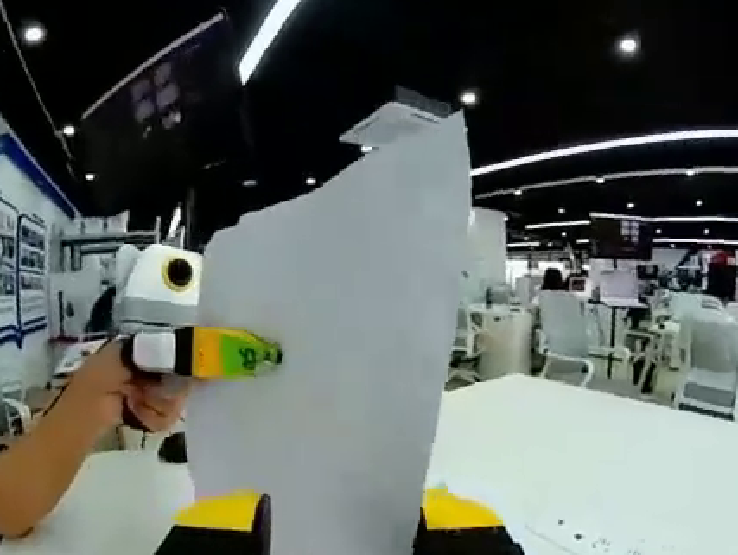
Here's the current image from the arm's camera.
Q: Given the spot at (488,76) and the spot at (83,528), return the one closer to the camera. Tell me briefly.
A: The spot at (83,528), by the look of it.
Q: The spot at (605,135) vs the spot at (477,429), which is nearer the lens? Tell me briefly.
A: Should be the spot at (477,429).
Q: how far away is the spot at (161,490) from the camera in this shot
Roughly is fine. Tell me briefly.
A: About 0.35m.
